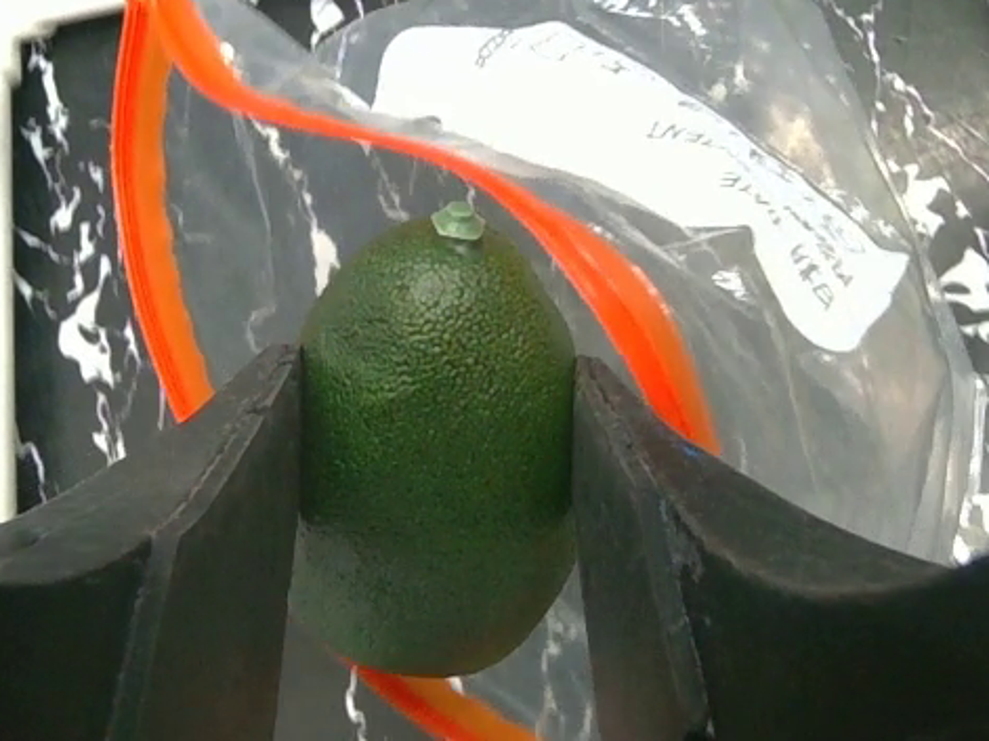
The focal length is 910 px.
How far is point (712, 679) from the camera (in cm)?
6.6
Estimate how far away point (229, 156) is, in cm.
40.1
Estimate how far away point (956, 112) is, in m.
0.328
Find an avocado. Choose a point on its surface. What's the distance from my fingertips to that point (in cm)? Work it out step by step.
Where the fingertips would meet: at (437, 371), depth ≈ 14.9 cm
Avocado: at (433, 538), depth ≈ 13.1 cm
Ahead = object depth − fingertip depth = 13.1 − 14.9 = -1.8 cm
Right of the fingertips ≈ 0.0 cm
Down from the fingertips ≈ 2.2 cm
Distance = √(ahead² + right² + down²) = √((-1.8)² + 0.0² + 2.2²) = 2.8 cm
